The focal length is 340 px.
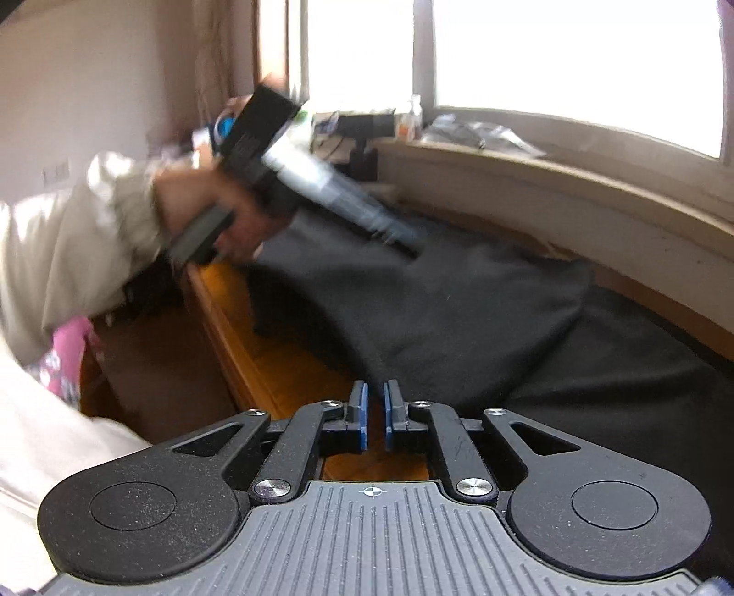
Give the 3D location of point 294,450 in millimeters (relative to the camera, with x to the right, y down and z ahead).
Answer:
(-18, 31, 70)

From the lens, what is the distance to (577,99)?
362mm

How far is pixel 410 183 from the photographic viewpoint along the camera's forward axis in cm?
49.7

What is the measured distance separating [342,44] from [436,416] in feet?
3.288

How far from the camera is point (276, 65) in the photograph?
36.34 inches

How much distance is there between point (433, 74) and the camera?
520 millimetres

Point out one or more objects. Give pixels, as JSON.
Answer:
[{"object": "cream sleeve", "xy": [69, 242]}]

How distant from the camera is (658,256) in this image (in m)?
0.275

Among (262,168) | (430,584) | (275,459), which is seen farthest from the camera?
(262,168)

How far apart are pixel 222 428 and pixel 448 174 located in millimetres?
449

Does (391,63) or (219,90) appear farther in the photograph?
(219,90)

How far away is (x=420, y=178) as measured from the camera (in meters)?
0.481

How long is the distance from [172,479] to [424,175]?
49.2 centimetres

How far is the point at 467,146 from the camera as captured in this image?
42.0 centimetres

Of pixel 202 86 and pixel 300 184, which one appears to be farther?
pixel 202 86

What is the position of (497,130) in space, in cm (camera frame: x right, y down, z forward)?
(16.5, -24.0, 39.4)

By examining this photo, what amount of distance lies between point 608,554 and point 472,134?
0.478 meters

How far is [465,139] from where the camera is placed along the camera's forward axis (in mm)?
418
